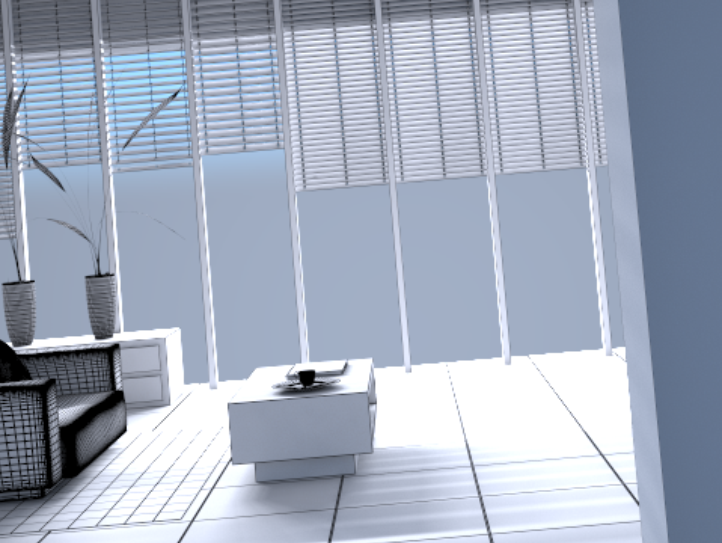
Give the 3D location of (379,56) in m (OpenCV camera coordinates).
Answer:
(0.13, -1.54, 9.41)

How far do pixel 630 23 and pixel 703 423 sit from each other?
3.29ft

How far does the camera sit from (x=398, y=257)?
9.50 m

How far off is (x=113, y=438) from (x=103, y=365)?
0.54 meters

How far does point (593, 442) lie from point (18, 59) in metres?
5.28

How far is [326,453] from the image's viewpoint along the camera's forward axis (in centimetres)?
626

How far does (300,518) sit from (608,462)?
57.3 inches

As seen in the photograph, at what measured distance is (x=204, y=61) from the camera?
9579 millimetres

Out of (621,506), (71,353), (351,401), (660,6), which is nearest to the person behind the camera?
(660,6)

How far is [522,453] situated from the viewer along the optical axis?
21.3ft

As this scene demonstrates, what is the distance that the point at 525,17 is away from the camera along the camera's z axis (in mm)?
9469

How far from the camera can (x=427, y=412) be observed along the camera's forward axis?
785 centimetres

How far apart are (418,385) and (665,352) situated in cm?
566

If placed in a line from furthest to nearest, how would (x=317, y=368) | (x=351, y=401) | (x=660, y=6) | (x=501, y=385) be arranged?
(x=501, y=385) > (x=317, y=368) > (x=351, y=401) > (x=660, y=6)

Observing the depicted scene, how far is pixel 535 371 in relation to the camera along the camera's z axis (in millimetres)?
9055

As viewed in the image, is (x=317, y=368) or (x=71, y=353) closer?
(x=317, y=368)

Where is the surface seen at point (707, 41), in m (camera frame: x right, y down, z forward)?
(0.87, -0.57, 3.25)

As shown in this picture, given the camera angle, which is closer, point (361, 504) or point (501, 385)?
point (361, 504)

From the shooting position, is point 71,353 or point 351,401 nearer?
point 351,401

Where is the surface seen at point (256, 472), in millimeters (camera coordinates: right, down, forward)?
(-481, 926, 6372)

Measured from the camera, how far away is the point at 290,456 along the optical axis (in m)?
6.26

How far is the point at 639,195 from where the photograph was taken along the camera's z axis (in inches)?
129

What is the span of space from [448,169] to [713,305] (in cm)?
635
